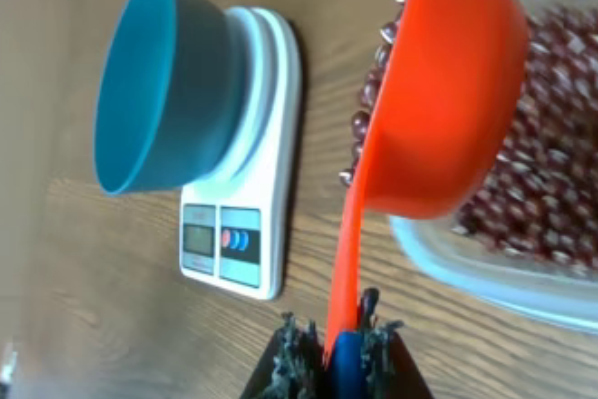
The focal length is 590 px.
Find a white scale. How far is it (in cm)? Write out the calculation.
Location: (234, 204)
Edge pixels: (226, 289), (256, 8)
Apparent size = √((256 - 226)² + (289 - 8)²) = 283 px
Actual size ≈ 21.2 cm
Distance = focal length × actual size / apparent size = 590 × 21.2 / 283 = 44.2 cm
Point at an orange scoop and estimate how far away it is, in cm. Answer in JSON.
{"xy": [452, 89], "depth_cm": 12.9}
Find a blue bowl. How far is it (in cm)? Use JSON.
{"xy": [173, 73], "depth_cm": 36.5}
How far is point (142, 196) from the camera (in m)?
0.67
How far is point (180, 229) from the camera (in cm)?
56.9
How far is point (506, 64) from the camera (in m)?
0.13
